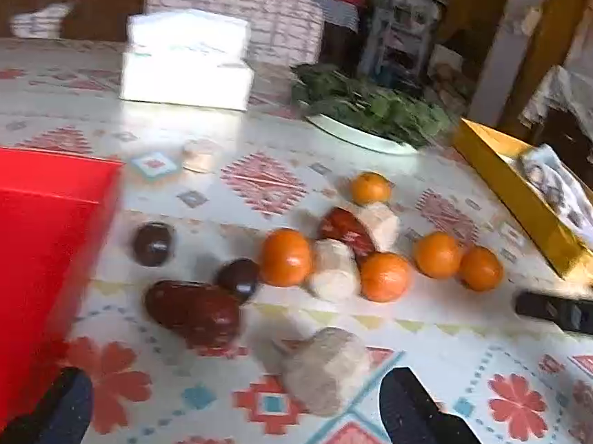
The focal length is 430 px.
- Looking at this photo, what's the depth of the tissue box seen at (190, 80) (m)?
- Approximately 0.418 m
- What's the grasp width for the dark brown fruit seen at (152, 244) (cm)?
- Approximately 2.3 cm
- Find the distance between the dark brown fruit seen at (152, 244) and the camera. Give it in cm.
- Approximately 22.7 cm
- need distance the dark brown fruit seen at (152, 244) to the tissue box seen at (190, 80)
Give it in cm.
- Approximately 26.2 cm
